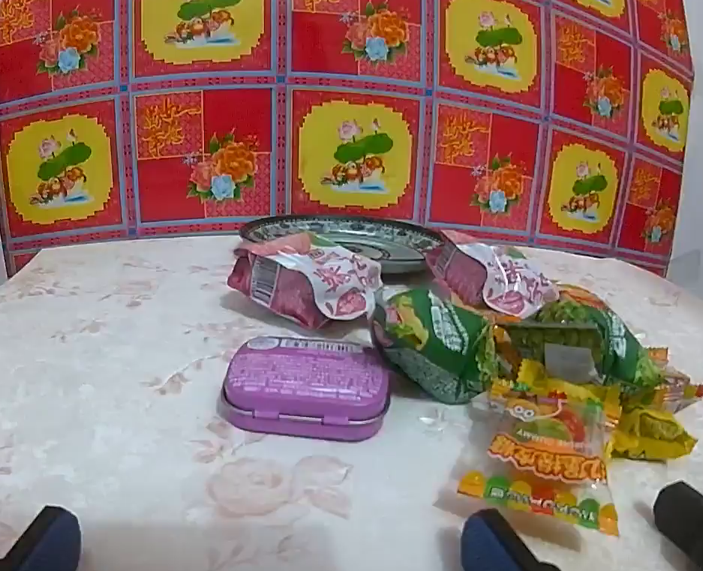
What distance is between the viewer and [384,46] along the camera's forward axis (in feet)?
1.366

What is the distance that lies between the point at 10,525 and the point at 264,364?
0.330 ft

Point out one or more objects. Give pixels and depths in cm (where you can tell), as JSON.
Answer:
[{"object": "patterned plate", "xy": [364, 241]}, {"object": "round table", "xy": [108, 395], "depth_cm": 15.5}]

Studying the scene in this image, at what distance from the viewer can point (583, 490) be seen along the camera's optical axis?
0.354 feet

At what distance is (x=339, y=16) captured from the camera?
0.396m

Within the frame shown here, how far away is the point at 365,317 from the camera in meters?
0.251

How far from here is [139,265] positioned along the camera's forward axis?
0.322 m

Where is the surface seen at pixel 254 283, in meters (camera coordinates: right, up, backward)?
(-0.049, 0.002, -0.230)

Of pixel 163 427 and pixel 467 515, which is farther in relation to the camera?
pixel 163 427

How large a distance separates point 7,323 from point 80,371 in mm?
93

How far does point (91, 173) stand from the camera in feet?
1.275

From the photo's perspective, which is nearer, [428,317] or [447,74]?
[428,317]

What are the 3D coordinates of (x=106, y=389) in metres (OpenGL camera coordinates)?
(-0.096, -0.039, -0.159)

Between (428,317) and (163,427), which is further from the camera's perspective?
(428,317)

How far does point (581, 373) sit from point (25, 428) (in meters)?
0.206

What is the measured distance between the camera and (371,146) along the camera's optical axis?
0.448 meters

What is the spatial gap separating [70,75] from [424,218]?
0.386m

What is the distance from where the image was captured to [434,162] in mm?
468
